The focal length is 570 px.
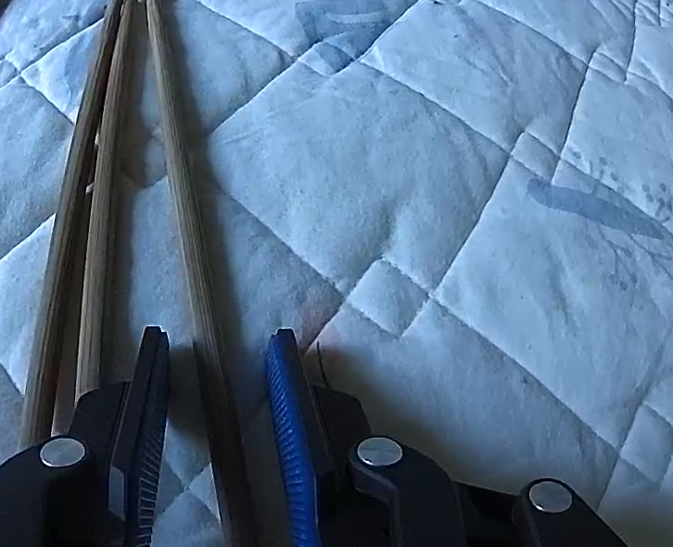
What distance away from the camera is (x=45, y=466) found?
0.224 ft

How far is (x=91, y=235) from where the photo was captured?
139 millimetres

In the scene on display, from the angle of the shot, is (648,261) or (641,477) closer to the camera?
(641,477)

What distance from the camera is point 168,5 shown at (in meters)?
0.21

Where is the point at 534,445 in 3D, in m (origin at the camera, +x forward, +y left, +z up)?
(0.126, -0.048, -0.041)

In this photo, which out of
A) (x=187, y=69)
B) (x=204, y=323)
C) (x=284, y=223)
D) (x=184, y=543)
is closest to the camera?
(x=184, y=543)

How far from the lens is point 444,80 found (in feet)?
0.63

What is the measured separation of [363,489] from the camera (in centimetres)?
7.8

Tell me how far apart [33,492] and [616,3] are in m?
0.30

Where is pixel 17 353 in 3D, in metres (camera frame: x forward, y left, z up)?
(0.122, 0.076, -0.021)

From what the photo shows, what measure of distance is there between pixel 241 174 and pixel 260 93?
0.121ft

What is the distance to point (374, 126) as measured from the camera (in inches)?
6.95

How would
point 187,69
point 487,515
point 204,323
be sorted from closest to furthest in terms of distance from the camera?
1. point 487,515
2. point 204,323
3. point 187,69

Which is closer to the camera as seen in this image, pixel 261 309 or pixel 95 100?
pixel 261 309

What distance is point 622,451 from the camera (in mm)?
127

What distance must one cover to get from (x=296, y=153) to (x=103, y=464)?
115 mm

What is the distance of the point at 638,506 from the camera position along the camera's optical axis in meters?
0.12

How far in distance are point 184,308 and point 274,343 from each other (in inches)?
1.14

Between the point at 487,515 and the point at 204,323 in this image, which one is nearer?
the point at 487,515

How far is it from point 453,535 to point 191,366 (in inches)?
3.11

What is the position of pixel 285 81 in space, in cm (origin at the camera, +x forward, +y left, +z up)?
(18.5, 1.6, 6.5)

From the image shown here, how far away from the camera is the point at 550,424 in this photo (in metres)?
0.13
